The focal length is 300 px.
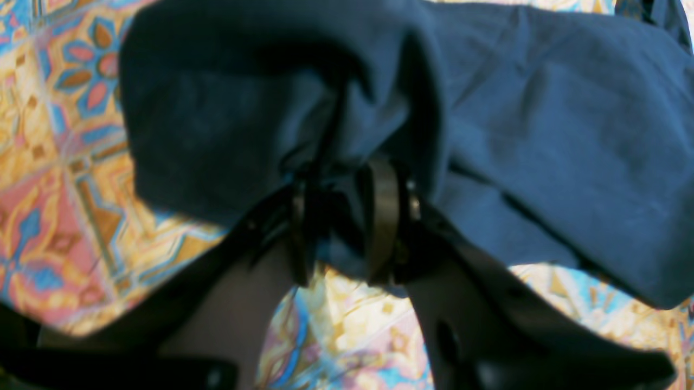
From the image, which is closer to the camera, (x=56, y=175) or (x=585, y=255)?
(x=56, y=175)

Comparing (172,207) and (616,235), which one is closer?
(172,207)

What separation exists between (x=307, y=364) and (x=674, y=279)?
10.50 inches

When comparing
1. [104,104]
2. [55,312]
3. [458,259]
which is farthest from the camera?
[104,104]

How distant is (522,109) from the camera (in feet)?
0.622

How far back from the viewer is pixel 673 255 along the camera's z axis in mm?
206

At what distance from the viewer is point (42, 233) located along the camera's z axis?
0.158 meters

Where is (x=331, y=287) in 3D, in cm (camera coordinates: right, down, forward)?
(-1.3, 5.6, 18.6)

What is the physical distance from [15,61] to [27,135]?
4.9cm

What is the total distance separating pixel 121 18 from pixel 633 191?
1.176 ft

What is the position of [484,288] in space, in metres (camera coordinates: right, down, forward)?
(0.028, 0.019, 0.063)

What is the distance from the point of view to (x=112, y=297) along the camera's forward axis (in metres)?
0.159

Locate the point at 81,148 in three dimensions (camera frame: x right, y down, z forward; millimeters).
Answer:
(-157, -29, 169)

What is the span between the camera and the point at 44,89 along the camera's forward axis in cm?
17.0

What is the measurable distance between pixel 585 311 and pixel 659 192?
9.8 cm

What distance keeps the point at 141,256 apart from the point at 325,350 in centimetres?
11.9

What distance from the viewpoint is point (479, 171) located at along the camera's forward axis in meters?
0.176

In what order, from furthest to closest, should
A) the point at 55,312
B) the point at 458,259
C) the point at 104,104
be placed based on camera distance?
the point at 104,104 > the point at 55,312 > the point at 458,259

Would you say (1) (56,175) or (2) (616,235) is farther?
(2) (616,235)

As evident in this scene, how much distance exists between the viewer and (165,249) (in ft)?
0.552

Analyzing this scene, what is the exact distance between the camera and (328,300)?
0.184 metres

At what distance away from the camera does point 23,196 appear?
160 millimetres

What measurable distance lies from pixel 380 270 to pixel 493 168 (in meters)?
0.119
